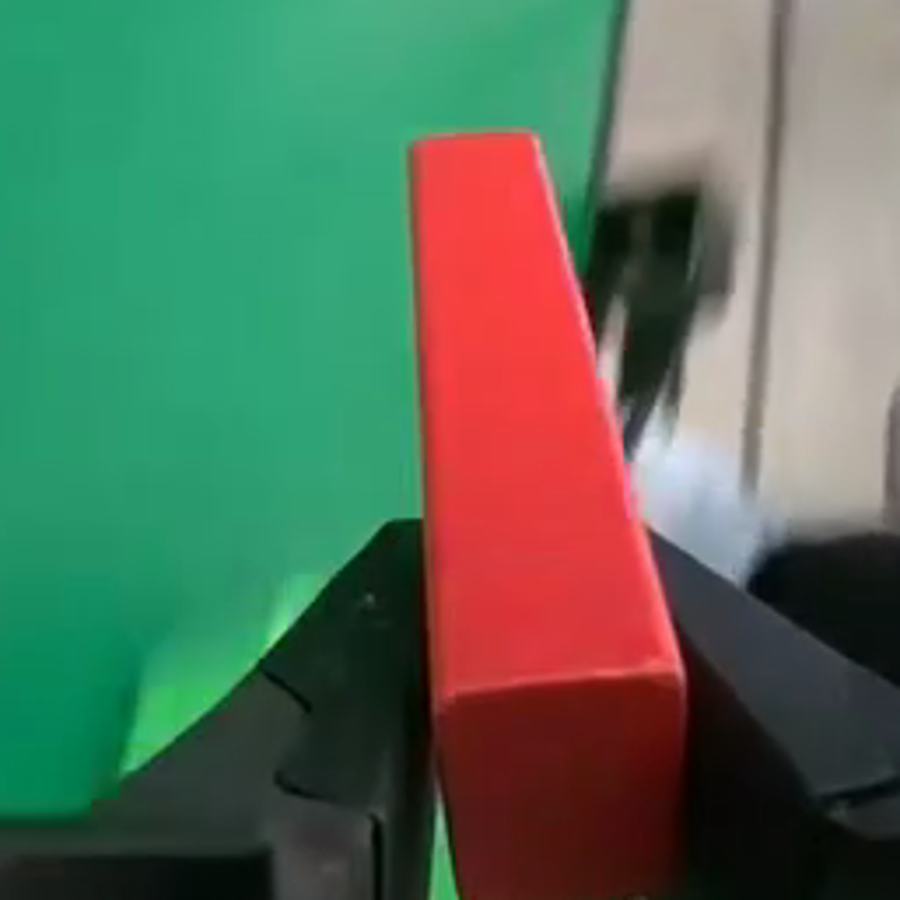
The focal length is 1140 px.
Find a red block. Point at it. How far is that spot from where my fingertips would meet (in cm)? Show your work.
Where the fingertips would meet: at (514, 574), depth ≈ 11.0 cm
Red block: at (558, 681), depth ≈ 7.0 cm
Ahead = object depth − fingertip depth = 7.0 − 11.0 = -4.0 cm
Right of the fingertips ≈ -0.1 cm
Down from the fingertips ≈ 0.0 cm
Distance = √(ahead² + right² + down²) = √((-4.0)² + (-0.1)² + 0.0²) = 4.0 cm
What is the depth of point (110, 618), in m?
0.242
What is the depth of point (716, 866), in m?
0.072
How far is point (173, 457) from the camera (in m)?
0.261
